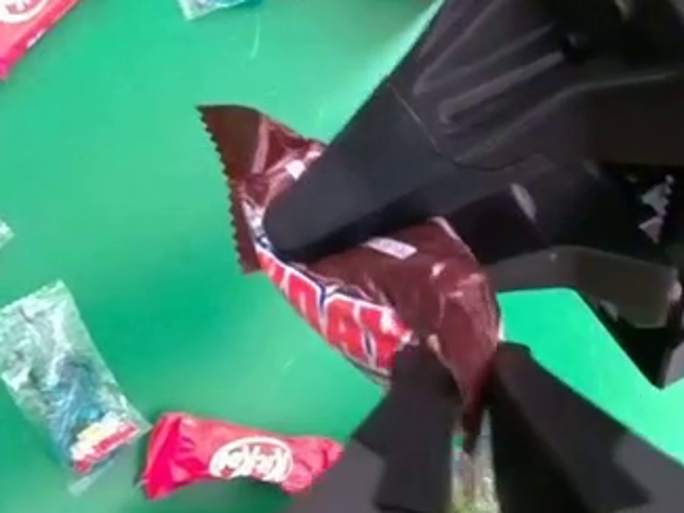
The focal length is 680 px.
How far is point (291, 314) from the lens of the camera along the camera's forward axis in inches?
13.25

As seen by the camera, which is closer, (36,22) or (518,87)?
(518,87)

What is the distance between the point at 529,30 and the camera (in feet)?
0.417

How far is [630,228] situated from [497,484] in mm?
76

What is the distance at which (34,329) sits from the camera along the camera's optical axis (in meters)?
0.278

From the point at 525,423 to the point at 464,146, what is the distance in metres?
0.055

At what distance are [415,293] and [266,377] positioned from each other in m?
0.228

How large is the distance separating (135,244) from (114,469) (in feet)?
0.312

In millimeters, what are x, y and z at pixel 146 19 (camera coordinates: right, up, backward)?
(-92, 112, -331)

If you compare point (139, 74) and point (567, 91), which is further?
point (139, 74)

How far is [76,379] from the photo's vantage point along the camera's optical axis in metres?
0.279

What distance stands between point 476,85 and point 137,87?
233 millimetres

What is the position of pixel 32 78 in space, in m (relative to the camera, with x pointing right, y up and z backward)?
(-0.130, 0.075, -0.299)

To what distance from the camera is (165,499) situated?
0.291 metres

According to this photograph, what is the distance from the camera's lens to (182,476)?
11.14 inches

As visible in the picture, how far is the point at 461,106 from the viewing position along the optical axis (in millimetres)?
123

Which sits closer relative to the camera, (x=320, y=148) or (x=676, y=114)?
(x=676, y=114)

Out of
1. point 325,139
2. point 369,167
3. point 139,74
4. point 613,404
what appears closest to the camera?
point 369,167

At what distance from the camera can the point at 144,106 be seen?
0.321m

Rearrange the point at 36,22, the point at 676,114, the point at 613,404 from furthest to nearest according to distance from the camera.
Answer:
the point at 613,404 → the point at 36,22 → the point at 676,114

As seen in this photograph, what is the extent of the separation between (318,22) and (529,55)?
27.7 centimetres

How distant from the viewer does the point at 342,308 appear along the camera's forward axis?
11.8cm

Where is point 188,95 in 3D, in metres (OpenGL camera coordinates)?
(-0.072, 0.077, -0.333)
